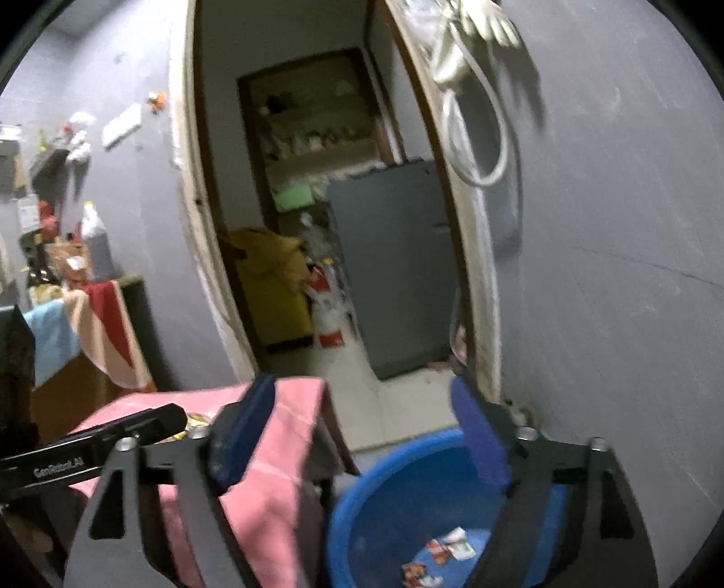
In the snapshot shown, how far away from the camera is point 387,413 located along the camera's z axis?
100.1 cm

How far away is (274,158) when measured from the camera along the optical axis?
5.593ft

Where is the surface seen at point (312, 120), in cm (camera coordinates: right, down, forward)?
(-33.3, -130.2, 167.1)

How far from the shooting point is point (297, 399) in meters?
0.342

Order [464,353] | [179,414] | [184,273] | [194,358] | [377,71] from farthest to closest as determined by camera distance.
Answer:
[377,71], [464,353], [194,358], [184,273], [179,414]

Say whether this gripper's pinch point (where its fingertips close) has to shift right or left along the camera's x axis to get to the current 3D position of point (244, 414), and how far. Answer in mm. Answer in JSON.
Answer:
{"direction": "left", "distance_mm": 42}

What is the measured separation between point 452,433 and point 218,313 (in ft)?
2.118

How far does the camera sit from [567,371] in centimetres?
53.2

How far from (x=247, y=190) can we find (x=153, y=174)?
1221 mm

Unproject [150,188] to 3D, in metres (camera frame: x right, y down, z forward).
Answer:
(-0.592, -0.319, 0.575)

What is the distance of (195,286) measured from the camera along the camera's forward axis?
66.2 cm

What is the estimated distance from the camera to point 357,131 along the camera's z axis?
1.698 metres

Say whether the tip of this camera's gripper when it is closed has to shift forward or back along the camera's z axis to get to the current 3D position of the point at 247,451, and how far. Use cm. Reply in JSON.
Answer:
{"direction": "back", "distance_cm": 4.6}

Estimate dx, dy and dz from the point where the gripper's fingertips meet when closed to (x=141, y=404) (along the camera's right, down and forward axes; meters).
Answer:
(-0.397, 0.150, 0.235)

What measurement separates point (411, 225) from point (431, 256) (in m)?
0.146

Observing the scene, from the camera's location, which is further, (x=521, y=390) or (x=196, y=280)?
(x=521, y=390)

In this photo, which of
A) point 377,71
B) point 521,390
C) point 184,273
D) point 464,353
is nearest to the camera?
point 184,273

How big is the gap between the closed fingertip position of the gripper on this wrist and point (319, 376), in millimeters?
1307

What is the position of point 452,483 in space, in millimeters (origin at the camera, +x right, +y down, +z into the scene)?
(132, 257, 316)

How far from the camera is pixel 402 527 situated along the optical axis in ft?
0.992

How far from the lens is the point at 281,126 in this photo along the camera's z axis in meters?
1.656

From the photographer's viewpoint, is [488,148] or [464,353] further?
[464,353]

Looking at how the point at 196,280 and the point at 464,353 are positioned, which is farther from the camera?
the point at 464,353

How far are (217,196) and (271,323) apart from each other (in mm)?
1058

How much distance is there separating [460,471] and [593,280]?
0.434 meters

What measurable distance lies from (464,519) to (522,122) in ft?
2.656

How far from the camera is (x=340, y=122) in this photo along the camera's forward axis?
66.16 inches
